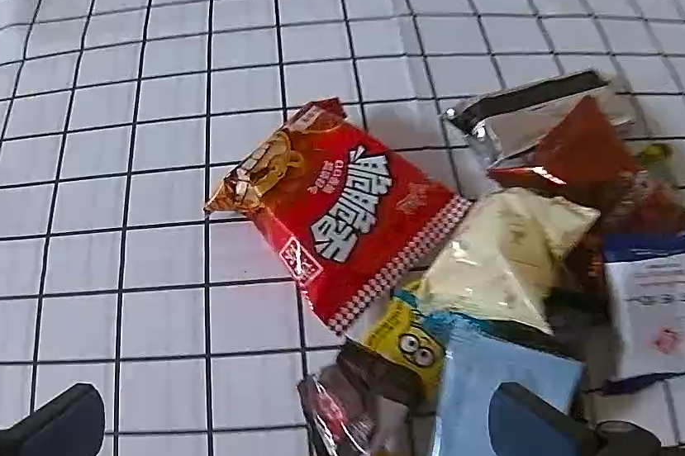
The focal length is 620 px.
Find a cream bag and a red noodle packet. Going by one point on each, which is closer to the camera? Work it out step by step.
Cream bag: pixel (503, 258), depth ≈ 25.8 cm
Red noodle packet: pixel (342, 217), depth ≈ 30.2 cm
Depths: 25.8 < 30.2
Closer: cream bag
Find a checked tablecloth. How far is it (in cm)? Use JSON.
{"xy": [140, 106], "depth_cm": 38.3}
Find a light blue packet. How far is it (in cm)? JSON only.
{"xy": [465, 422], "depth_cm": 25.3}
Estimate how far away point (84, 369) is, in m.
0.302
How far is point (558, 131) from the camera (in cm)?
31.8
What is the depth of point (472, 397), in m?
0.254
